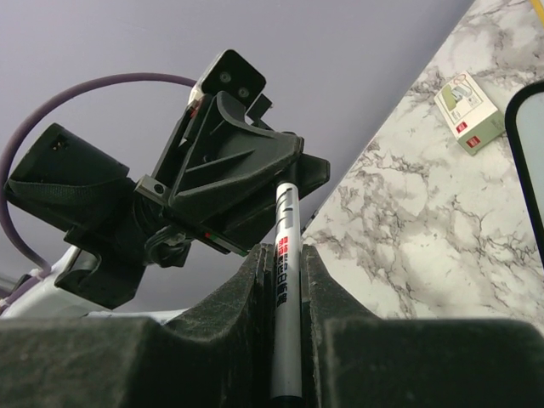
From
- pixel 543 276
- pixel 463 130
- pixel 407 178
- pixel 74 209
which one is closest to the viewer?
pixel 74 209

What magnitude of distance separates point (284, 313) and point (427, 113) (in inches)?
20.67

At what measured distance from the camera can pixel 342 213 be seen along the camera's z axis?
0.605 m

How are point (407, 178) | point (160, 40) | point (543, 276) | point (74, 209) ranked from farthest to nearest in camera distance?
point (160, 40) → point (407, 178) → point (543, 276) → point (74, 209)

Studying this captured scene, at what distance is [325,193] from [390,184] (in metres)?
0.193

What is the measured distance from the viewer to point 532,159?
18.1 centimetres

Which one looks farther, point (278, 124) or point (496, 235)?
point (278, 124)

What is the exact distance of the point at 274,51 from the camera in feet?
1.999

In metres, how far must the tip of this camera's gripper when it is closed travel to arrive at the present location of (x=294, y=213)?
0.017

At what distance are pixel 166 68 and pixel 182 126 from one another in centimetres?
38.8

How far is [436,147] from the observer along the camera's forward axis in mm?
490

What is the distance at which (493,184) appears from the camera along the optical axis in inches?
15.11

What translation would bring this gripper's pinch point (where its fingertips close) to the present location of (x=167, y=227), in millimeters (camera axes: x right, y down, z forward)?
(-79, -4, 110)

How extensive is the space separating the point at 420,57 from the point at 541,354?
28.98 inches

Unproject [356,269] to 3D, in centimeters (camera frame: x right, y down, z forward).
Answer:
(11.9, 9.2, 50.5)

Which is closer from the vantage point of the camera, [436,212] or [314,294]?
[314,294]

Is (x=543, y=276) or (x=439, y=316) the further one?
(x=439, y=316)

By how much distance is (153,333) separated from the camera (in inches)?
1.37

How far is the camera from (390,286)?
437mm

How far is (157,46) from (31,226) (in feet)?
1.167

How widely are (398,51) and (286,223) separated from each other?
61.6cm

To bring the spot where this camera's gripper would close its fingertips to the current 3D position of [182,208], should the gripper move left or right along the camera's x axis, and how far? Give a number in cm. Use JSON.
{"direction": "left", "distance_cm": 5.5}

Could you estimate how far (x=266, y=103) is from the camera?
12.10 inches

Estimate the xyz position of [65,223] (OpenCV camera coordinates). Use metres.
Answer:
(-0.152, 0.014, 0.284)

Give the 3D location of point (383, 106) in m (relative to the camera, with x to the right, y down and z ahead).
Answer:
(0.212, -0.184, 0.681)

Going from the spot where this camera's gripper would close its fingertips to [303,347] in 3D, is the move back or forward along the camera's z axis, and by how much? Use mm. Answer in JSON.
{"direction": "back", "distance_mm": 51}

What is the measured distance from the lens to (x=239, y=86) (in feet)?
0.958
